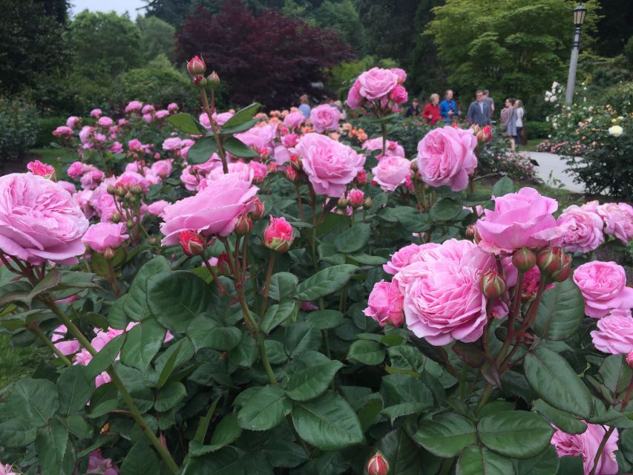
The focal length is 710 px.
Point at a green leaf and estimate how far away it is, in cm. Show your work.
Location: (515, 433)
Endpoints: (477, 429), (550, 437)
Span in the image = √((550 - 477)² + (437 - 429)²) = 73 px
True span ≈ 7.1 cm
Depth = focal length × true span / span in the image = 710 × 7.1 / 73 = 69.1 cm
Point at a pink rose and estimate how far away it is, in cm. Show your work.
Location: (446, 292)
Endpoints: (437, 345), (454, 239)
Span in the image = √((454 - 437)² + (345 - 239)²) = 107 px
True span ≈ 10.4 cm
Depth = focal length × true span / span in the image = 710 × 10.4 / 107 = 69.0 cm
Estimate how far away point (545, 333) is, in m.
0.695
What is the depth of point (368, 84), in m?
0.843
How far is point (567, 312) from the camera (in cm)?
69.7
